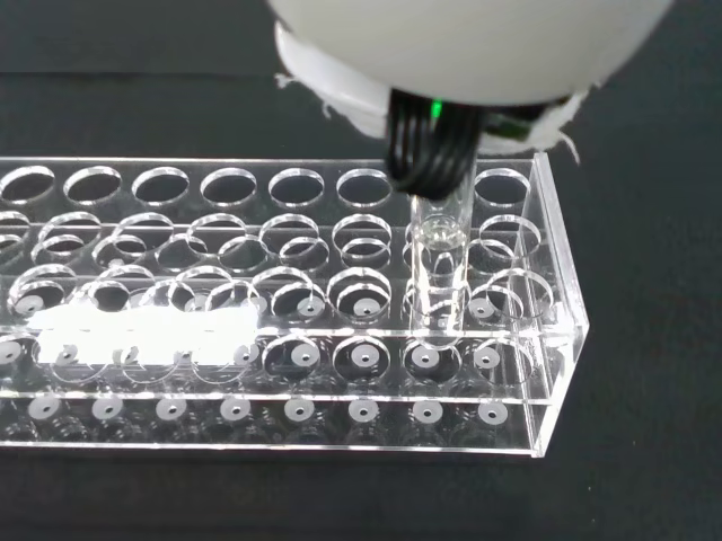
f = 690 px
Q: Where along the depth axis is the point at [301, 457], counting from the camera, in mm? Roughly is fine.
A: 251 millimeters.
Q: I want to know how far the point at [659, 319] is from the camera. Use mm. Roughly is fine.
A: 293 millimeters.
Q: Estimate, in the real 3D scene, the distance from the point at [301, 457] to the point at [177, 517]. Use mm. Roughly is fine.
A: 46 millimeters.
